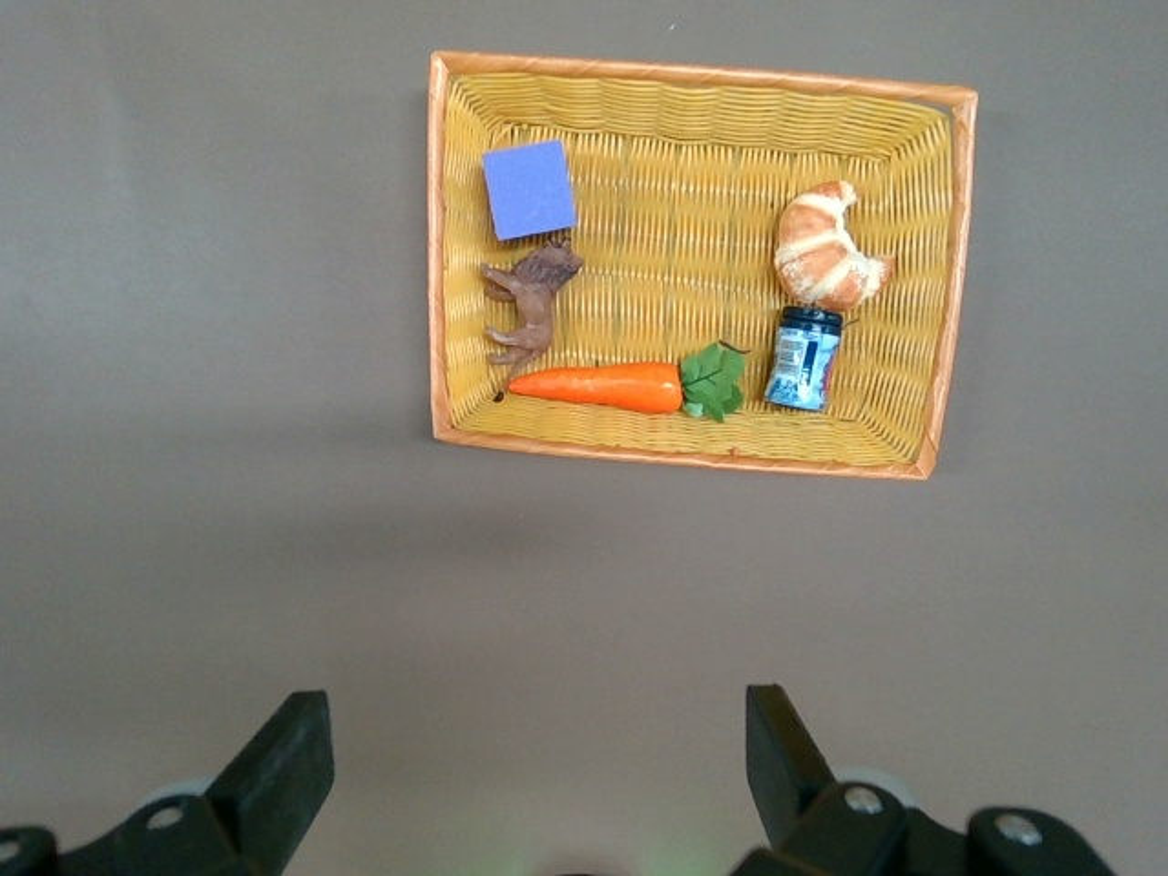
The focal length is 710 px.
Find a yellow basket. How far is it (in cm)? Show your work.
Pixel: (687, 156)
Opposite edges: (430, 248), (961, 283)
Apparent span = sqrt((961 - 430)**2 + (283 - 248)**2) = 532 px
Actual span ~ 39.3 cm
Distance = focal length * actual span / apparent span = 710 * 39.3 / 532 = 52.4 cm
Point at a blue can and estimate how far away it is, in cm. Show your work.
Pixel: (809, 329)
Opposite edges: (794, 408), (814, 309)
Apparent span = sqrt((814 - 794)**2 + (408 - 309)**2) = 101 px
Actual span ~ 7.8 cm
Distance = focal length * actual span / apparent span = 710 * 7.8 / 101 = 54.8 cm
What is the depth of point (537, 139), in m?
0.557
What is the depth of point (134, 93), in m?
0.566
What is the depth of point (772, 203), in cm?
56.8
